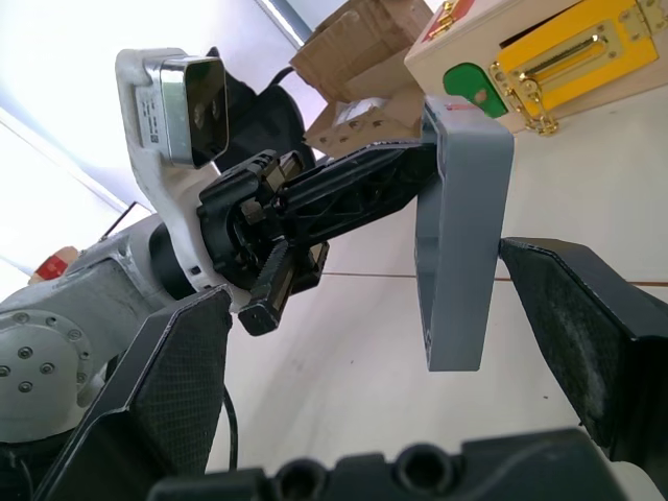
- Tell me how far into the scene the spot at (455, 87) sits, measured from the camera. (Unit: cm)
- 41.5 centimetres
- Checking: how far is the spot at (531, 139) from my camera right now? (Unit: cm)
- 41.8 centimetres
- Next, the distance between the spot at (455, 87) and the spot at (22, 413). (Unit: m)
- 0.425 metres
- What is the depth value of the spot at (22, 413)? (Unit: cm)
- 17.2 centimetres
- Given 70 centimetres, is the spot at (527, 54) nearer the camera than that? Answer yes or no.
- Yes
